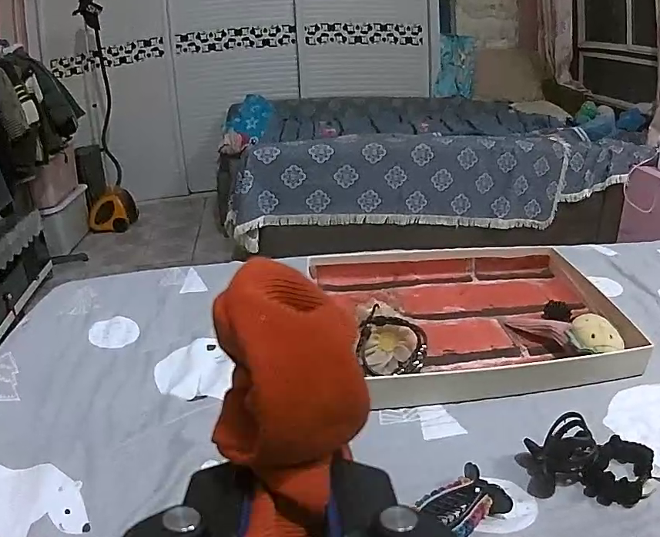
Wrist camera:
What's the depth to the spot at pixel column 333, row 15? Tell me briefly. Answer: It's about 3.18 m away.
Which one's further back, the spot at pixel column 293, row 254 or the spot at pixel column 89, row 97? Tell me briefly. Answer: The spot at pixel column 89, row 97.
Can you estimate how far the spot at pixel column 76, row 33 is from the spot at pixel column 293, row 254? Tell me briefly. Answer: Roughly 2.72 m.
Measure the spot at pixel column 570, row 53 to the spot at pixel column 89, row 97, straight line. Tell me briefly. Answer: Close to 3.64 m.
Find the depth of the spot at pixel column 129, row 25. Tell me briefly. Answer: Estimated at 2.94 m.
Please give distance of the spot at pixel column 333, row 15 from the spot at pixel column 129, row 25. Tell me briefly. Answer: approx 1.50 m
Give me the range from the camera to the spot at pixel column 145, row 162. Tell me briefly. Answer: Somewhere near 3.36 m.
